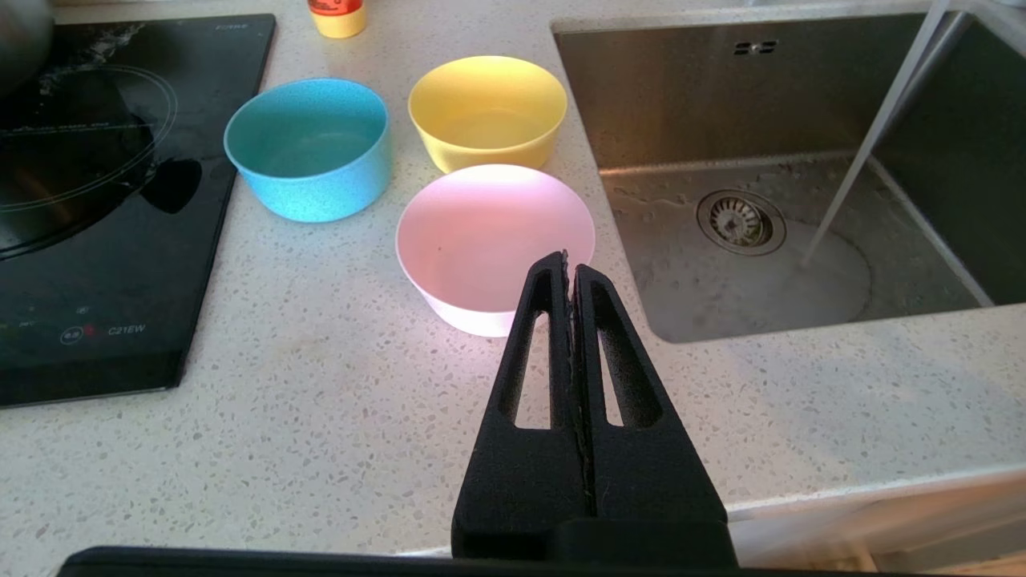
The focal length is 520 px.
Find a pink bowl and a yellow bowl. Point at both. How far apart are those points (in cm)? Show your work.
Pink bowl: at (497, 215), depth ≈ 37.1 cm
Yellow bowl: at (490, 98), depth ≈ 45.2 cm
Offset across the image ≈ 11.4 cm
Depth offset = 45.2 - 37.1 = 8.1 cm
Straight-line distance = sqrt(offset across the image^2 + depth offset^2) = sqrt(11.4^2 + 8.1^2) = 14.0 cm
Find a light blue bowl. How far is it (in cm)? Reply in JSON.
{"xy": [308, 141], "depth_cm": 42.2}
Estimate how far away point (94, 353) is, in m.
0.32
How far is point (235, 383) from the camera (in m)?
0.31
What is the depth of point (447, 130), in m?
0.44
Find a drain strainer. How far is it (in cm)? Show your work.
Pixel: (739, 217)
Opposite edges: (697, 207), (784, 237)
Apparent size = sqrt((784 - 697)^2 + (237 - 207)^2) = 92 px
Real size ≈ 12.1 cm
Depth = focal length * real size / apparent size = 520 * 12.1 / 92 = 68.4 cm
